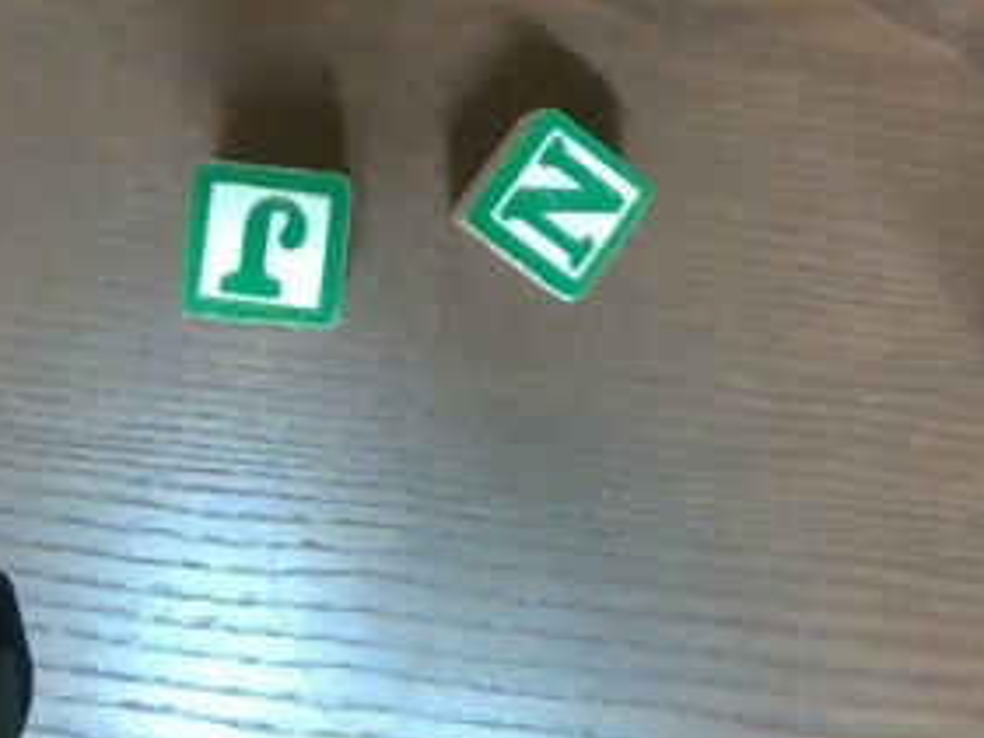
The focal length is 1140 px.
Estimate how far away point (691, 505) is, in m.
0.269
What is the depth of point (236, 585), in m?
0.252
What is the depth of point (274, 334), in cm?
25.2
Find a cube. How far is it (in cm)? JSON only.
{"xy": [271, 215], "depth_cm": 22.0}
